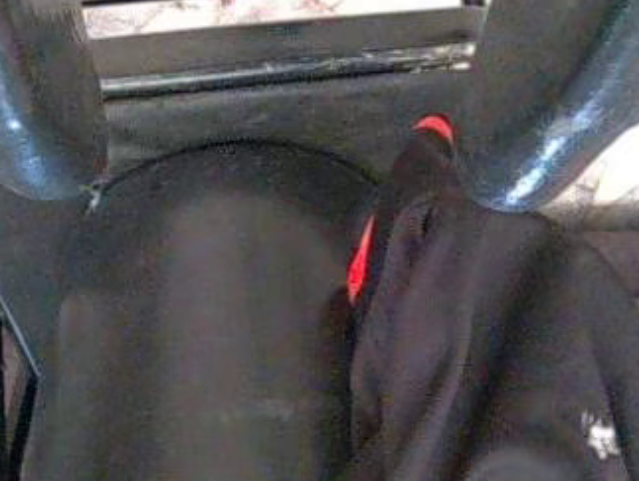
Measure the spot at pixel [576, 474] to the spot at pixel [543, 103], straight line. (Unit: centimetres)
15.3 centimeters
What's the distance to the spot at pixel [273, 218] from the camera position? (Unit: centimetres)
40.8 centimeters
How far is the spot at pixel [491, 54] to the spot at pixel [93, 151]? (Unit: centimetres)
5.0 centimeters
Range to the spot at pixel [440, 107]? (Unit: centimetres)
45.7 centimeters
